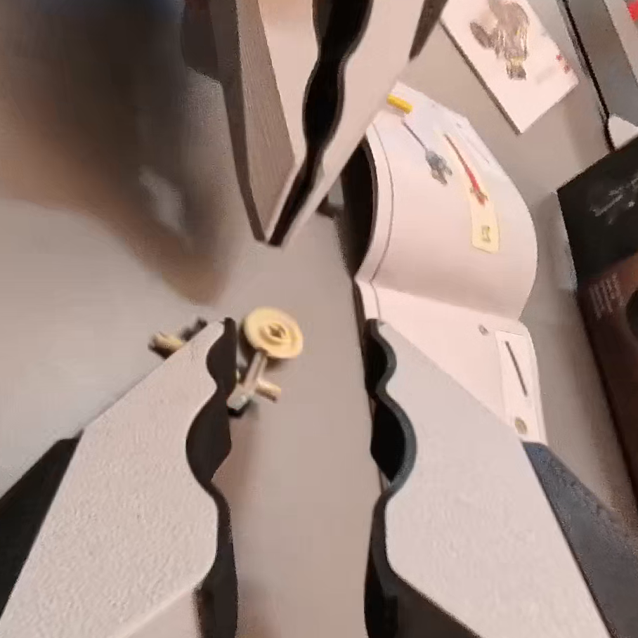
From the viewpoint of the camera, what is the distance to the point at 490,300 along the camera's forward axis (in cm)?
26.9

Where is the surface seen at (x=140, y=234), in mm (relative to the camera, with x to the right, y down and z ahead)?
(-56, -25, 179)

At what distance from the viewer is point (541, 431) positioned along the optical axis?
0.259 meters

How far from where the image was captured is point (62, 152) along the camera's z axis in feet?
0.571

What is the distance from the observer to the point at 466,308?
263 millimetres

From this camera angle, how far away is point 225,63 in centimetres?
14.8

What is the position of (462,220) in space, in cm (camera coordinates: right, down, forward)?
(6.2, -4.1, 25.2)

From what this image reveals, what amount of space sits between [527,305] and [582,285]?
5.4 centimetres

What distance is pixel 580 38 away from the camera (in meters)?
0.514

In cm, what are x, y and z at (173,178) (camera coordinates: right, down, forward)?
(-4.9, -4.6, 19.6)

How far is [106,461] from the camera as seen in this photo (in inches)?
3.37

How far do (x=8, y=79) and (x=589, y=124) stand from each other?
41.1 cm

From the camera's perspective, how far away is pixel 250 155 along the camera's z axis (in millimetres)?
154

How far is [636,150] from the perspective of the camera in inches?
12.87
